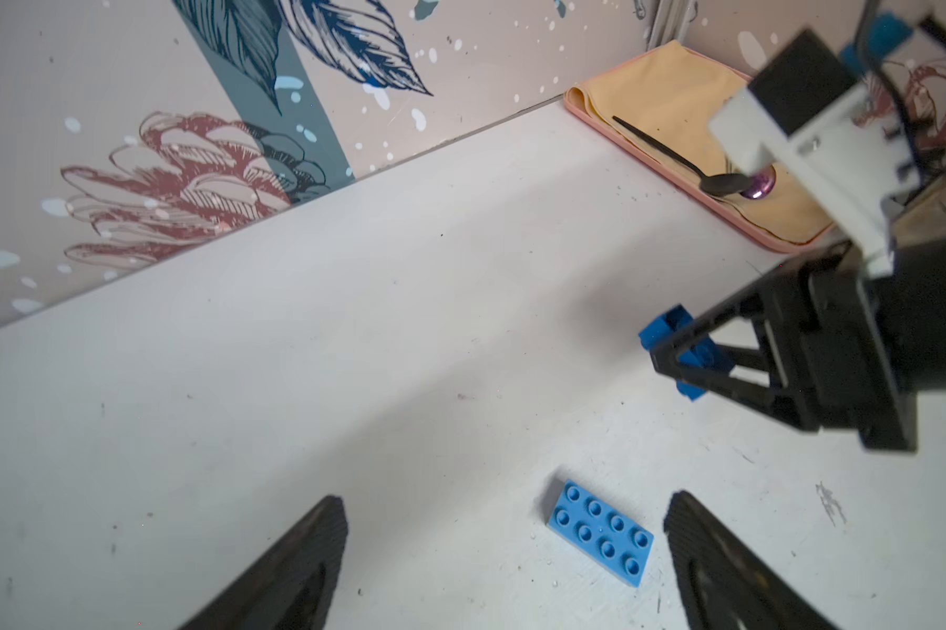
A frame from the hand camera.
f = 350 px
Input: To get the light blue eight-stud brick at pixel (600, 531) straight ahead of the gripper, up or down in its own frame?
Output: Down
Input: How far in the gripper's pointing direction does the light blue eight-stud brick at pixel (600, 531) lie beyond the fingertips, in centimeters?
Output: Around 8.3 cm
